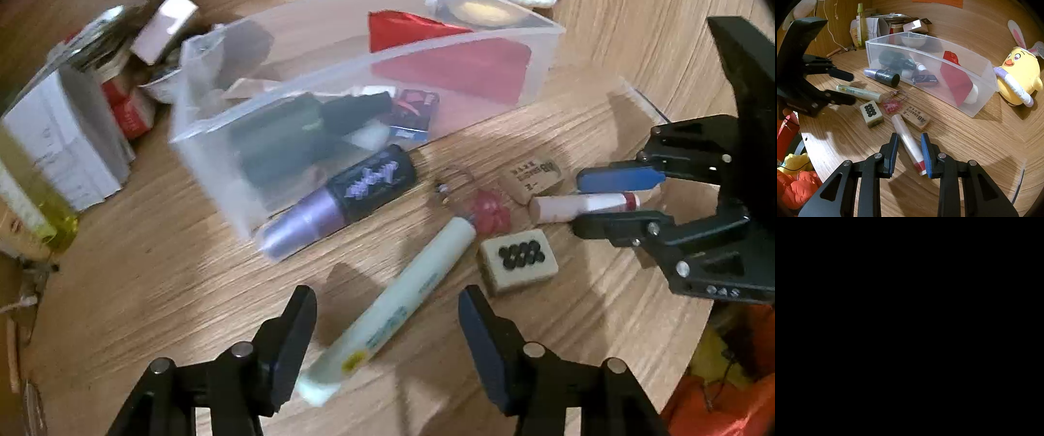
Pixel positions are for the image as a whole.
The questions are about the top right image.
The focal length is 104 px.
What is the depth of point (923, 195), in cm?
8.7
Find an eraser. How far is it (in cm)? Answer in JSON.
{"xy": [915, 118], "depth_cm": 14.2}
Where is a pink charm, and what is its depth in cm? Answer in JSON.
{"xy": [892, 105], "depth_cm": 16.1}
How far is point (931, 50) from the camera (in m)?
0.26
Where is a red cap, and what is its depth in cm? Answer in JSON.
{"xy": [920, 166], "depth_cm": 9.8}
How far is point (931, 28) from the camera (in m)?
0.31
